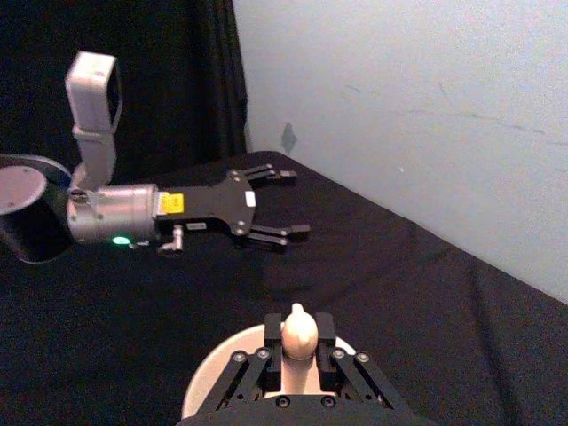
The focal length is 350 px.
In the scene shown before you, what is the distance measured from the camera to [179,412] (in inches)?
11.97

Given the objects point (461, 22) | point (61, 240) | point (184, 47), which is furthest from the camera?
point (184, 47)

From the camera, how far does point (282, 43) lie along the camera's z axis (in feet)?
2.322

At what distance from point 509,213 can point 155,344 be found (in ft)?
1.411

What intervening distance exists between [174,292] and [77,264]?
0.171 metres

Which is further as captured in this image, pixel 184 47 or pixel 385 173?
pixel 184 47

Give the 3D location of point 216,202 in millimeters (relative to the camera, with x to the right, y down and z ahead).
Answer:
(-65, -10, 347)

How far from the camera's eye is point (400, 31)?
464 millimetres

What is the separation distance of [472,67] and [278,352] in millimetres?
407

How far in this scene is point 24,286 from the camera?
45.6cm

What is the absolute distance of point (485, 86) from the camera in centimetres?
39.3

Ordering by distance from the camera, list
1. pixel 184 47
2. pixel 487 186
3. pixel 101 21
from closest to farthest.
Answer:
pixel 487 186, pixel 101 21, pixel 184 47

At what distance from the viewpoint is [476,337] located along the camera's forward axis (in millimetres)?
346

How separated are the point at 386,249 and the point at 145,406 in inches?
13.42

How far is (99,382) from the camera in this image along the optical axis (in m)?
0.332

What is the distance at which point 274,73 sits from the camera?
76.9cm

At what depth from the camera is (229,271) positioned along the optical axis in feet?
1.551

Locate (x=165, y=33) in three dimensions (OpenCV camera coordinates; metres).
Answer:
(-0.273, -0.422, 0.812)

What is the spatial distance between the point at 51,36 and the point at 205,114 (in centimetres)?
36.2

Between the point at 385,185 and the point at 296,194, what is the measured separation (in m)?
0.161

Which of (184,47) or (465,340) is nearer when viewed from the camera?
(465,340)

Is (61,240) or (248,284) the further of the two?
(248,284)

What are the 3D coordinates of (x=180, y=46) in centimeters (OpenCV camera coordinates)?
(-24.5, -40.3, 83.9)
